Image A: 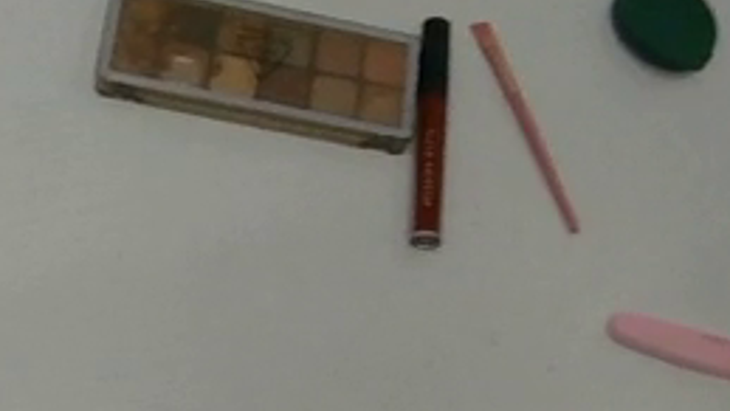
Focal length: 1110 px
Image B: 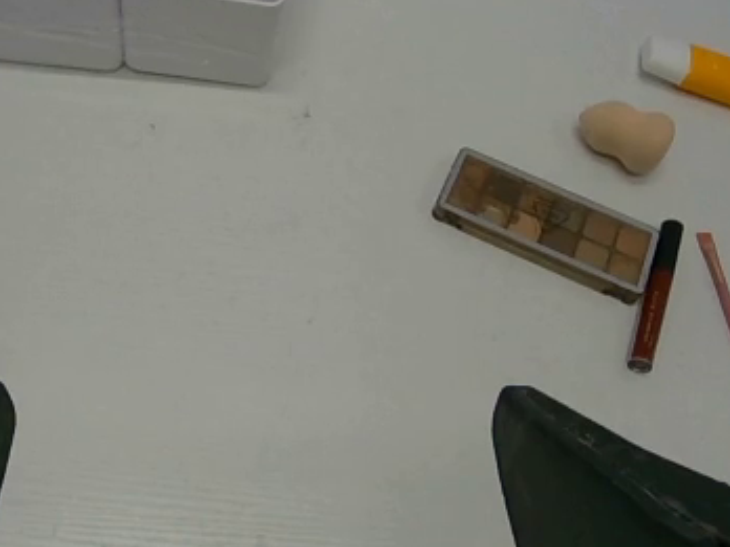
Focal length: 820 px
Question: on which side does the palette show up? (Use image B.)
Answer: Right

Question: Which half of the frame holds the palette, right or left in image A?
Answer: Left

